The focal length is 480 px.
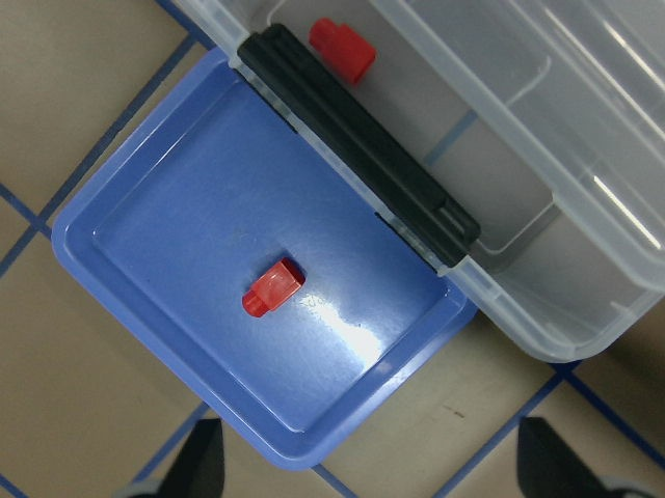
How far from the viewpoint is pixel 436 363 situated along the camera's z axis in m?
0.468

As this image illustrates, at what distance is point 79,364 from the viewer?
481 millimetres

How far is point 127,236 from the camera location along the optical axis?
46.3 cm

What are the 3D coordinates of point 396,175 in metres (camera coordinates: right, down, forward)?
(0.035, -0.043, 0.284)

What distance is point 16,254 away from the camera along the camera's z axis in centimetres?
47.2

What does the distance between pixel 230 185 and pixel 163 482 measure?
367 mm

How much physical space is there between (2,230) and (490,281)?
1.508 feet

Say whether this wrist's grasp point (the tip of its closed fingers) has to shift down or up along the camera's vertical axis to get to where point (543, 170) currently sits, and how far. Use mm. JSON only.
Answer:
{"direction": "up", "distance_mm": 102}

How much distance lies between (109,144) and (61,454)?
322 mm

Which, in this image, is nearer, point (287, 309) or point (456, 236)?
point (456, 236)

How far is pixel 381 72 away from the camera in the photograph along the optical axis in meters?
0.437

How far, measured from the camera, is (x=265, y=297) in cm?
43.6

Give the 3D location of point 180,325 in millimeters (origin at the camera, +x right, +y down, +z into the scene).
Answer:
(-153, 75, 471)

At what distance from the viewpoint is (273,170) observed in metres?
0.452

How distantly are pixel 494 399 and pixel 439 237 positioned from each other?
0.260 m

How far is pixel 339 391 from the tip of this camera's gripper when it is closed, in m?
0.324

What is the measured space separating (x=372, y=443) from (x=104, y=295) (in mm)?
295

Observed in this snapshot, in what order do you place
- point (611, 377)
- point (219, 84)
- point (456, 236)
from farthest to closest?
point (611, 377)
point (219, 84)
point (456, 236)

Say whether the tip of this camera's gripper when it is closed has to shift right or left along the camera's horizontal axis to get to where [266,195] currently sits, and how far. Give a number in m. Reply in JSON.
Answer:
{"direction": "left", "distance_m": 0.078}

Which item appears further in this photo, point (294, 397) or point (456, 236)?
point (294, 397)

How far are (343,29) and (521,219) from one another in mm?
233

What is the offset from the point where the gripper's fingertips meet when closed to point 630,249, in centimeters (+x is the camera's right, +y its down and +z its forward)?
(15.5, -5.8, 11.2)

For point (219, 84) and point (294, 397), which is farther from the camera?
point (294, 397)

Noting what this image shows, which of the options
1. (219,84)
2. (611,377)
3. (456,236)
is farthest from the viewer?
(611,377)

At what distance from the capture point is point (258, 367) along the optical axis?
47.4 cm

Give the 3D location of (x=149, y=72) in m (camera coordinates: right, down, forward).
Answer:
(-0.175, -0.165, 0.448)

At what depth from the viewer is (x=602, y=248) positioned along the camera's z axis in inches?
10.80
